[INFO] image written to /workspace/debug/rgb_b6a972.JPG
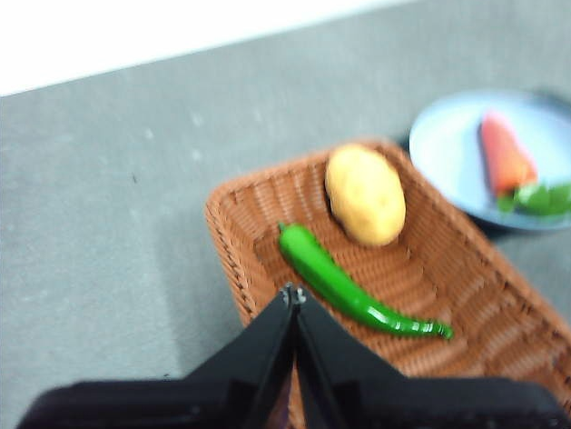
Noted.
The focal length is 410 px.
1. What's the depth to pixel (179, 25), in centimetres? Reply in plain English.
Pixel (179, 25) appears at a camera distance of 65.8 cm.
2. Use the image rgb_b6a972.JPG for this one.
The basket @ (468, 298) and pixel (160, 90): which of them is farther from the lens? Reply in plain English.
Between the basket @ (468, 298) and pixel (160, 90), the greater distance from the camera belongs to pixel (160, 90).
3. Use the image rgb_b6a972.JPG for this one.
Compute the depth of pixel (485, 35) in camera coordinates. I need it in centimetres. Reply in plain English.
From where the picture was taken, pixel (485, 35) is about 65.8 cm away.
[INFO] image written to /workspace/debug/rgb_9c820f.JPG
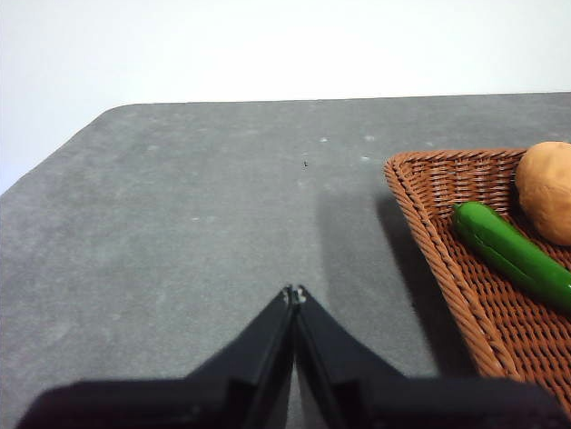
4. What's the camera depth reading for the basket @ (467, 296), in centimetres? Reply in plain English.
The basket @ (467, 296) is at a depth of 21.5 cm.
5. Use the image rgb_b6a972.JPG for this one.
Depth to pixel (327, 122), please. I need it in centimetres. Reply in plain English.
The range from the camera to pixel (327, 122) is 54.3 cm.
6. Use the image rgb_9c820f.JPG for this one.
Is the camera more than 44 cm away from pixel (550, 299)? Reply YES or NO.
NO
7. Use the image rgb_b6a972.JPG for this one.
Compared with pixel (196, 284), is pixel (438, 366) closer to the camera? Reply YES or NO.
YES
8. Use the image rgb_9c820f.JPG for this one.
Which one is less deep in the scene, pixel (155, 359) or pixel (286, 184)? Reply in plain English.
Weighing pixel (155, 359) against pixel (286, 184) for camera distance, the nearer is pixel (155, 359).
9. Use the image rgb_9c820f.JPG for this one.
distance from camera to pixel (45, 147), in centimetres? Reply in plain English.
Pixel (45, 147) sits 77.4 cm from the camera.
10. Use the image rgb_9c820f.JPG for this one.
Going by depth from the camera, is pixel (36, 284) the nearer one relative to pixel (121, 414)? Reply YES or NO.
NO
